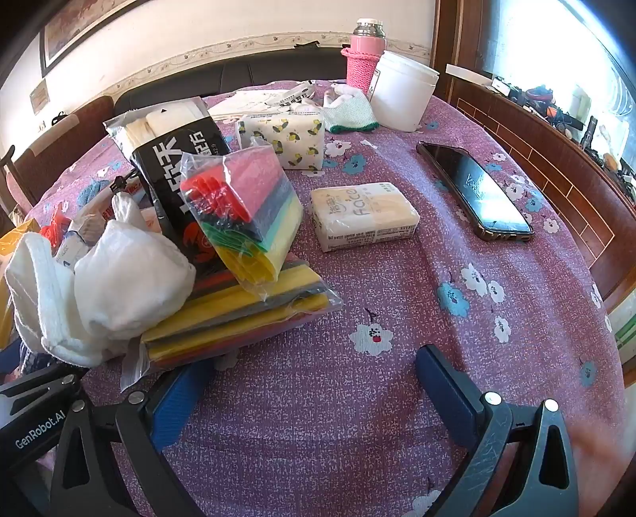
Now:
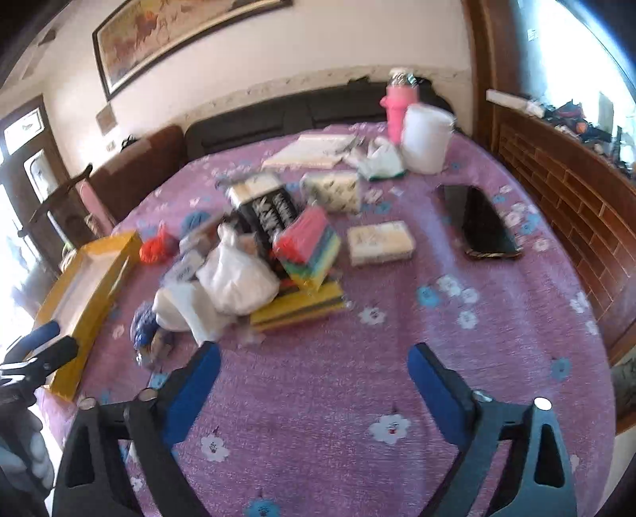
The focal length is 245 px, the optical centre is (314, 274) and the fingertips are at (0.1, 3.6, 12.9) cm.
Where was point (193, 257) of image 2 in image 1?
[72, 244]
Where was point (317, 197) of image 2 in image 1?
[263, 139]
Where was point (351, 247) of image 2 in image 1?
[322, 217]
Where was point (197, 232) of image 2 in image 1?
[87, 208]
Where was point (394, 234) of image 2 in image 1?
[388, 198]
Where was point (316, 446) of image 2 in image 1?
out of view
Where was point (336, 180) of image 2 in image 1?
[291, 121]
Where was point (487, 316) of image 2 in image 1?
[519, 319]
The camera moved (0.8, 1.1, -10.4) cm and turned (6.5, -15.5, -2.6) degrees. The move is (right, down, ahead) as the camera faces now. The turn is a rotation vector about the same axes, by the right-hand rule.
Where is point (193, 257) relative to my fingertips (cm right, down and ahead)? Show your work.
Same point in image 1: (72, 244)
Lens distortion: too large to triangulate
Estimated depth ~ 23.8 cm
Right of the camera ~ -12.9 cm
Down from the camera ~ -1.9 cm
Offset = (right, down, depth) - fingertips = (-12.9, -1.9, 23.8) - (0.1, 3.6, 12.9) = (-13.0, -5.5, 10.9) cm
Between the fingers? no
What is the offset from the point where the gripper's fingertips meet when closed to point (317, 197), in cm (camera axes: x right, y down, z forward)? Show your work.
Same point in image 1: (263, 139)
Lens distortion: too large to triangulate
Estimated depth ~ 30.9 cm
Right of the camera ~ 0.5 cm
Down from the camera ~ -10.0 cm
Offset = (right, down, depth) - fingertips = (0.5, -10.0, 30.9) - (0.1, 3.6, 12.9) = (0.4, -13.6, 18.0) cm
Between the fingers? no
